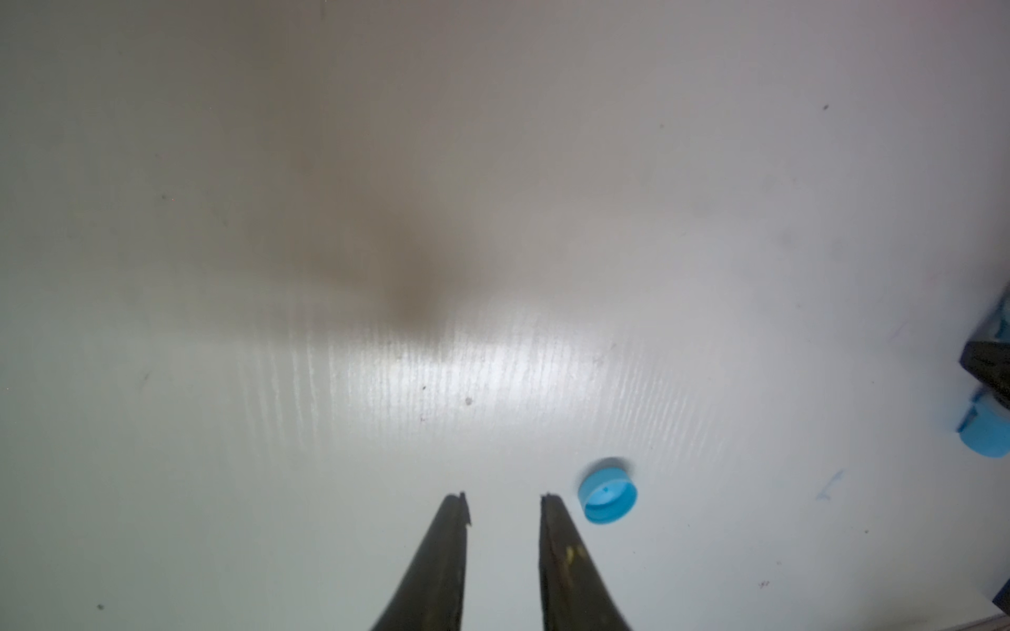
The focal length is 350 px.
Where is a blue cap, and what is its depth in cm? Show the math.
Location: (608, 494)
Opposite edges: (582, 507), (632, 482)
Span in the image = sqrt((632 - 582)^2 + (507 - 482)^2) = 56 px
Physical span: about 2.6 cm
Distance from the camera = focal length * physical span / span in the image = 350 * 2.6 / 56 = 16.2 cm
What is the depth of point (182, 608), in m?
0.139
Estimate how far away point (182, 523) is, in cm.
12.4
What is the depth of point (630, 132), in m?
0.103
